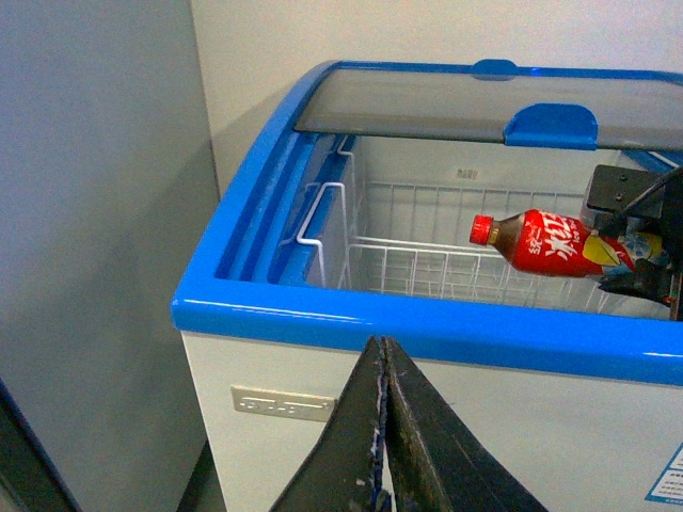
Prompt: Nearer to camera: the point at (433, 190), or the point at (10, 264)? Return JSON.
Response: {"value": "point at (10, 264)"}

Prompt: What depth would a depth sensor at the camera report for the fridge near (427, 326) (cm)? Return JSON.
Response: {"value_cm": 22.8}

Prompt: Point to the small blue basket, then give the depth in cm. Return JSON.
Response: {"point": null, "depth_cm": null}

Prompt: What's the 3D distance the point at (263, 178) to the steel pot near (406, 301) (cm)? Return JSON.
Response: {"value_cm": null}

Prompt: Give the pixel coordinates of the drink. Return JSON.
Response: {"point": [549, 243]}

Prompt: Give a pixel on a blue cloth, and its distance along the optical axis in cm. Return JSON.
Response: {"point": null, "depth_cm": null}

